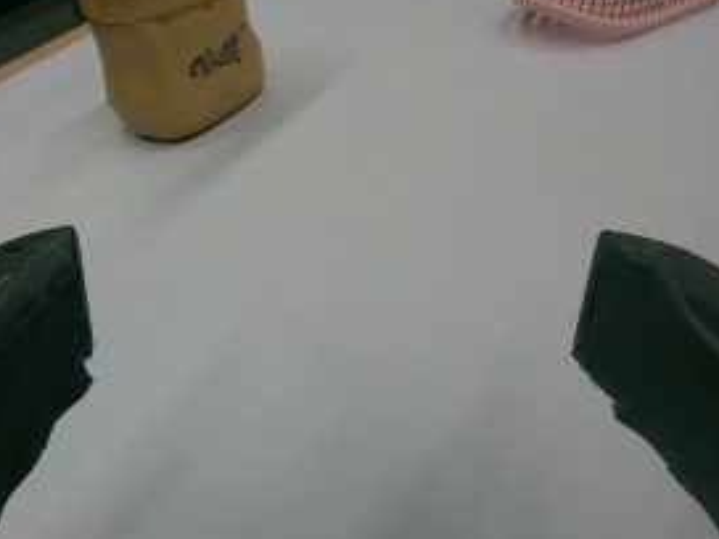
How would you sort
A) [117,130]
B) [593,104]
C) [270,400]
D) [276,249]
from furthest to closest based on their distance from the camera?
[117,130], [593,104], [276,249], [270,400]

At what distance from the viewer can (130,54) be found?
255mm

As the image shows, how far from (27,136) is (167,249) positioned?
16.7cm

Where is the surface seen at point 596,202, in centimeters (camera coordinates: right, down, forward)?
(8.4, -2.4, 21.7)

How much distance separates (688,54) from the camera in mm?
291

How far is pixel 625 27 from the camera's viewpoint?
1.008 feet

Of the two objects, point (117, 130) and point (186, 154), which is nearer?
point (186, 154)

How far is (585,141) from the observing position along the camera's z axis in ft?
0.807

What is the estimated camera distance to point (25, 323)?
74 mm

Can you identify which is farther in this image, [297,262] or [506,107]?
[506,107]

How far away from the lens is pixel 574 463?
5.68 inches

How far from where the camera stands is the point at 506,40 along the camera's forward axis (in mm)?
323

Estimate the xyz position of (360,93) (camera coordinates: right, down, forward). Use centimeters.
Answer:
(0.0, -9.0, 29.9)

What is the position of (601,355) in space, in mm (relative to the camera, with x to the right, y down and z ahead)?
(38, 14, 96)

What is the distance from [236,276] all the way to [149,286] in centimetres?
3.3

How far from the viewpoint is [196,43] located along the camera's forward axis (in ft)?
0.856

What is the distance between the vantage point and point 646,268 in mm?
86

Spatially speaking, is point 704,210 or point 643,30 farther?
point 643,30

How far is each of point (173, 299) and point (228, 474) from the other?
0.247 feet

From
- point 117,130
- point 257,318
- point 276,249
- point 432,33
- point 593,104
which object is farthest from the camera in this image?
point 432,33

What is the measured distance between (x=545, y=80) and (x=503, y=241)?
121 millimetres

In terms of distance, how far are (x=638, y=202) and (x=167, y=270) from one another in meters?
0.172

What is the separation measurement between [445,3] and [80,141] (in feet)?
0.789
